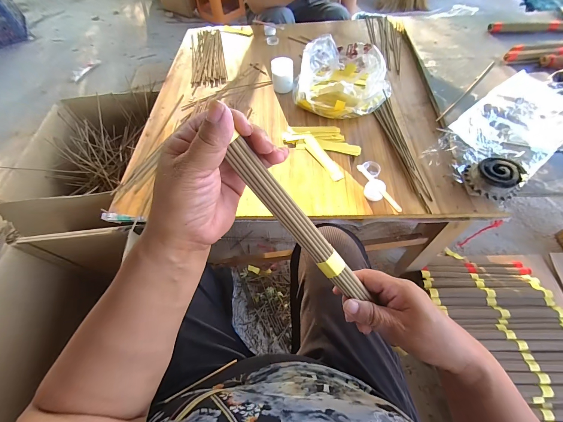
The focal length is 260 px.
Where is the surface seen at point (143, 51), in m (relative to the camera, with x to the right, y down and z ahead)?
(-0.877, -1.017, 1.657)

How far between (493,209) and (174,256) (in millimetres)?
543

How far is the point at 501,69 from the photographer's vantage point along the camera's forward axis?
26.13 inches

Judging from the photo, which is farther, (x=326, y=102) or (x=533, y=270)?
(x=533, y=270)

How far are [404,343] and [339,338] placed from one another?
0.181 m

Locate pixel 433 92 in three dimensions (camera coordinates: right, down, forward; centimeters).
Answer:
(36.9, -28.8, 63.3)

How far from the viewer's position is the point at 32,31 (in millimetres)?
1775

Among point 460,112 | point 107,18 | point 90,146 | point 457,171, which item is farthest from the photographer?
point 107,18

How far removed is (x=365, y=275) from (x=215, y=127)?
0.198m

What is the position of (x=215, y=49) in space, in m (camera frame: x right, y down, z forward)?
(-0.208, -0.504, 0.816)

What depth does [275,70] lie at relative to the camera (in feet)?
2.170

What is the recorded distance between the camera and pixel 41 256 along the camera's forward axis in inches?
22.96

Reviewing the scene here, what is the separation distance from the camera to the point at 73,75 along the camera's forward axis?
59.05 inches

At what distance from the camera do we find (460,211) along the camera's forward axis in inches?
18.92

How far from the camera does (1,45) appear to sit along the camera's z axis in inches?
65.70

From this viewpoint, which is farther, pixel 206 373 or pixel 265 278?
pixel 265 278

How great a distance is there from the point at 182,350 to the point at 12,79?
201.2 centimetres

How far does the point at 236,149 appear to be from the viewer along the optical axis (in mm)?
192

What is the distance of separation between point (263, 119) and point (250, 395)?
0.565 metres

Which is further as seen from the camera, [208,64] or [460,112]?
[208,64]

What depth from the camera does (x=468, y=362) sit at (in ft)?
0.735

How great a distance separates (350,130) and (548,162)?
37.2cm

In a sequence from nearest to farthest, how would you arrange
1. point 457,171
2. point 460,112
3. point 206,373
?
1. point 206,373
2. point 457,171
3. point 460,112
